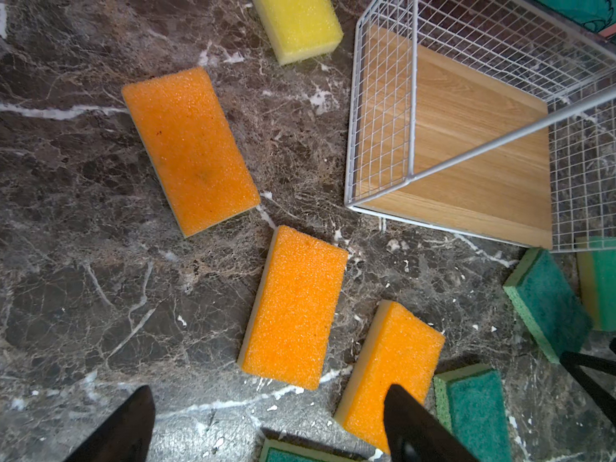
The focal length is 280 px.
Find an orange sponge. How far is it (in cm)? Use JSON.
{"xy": [173, 104], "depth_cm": 22.1}
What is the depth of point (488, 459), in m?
0.279
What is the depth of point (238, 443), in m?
0.229
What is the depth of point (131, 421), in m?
0.080
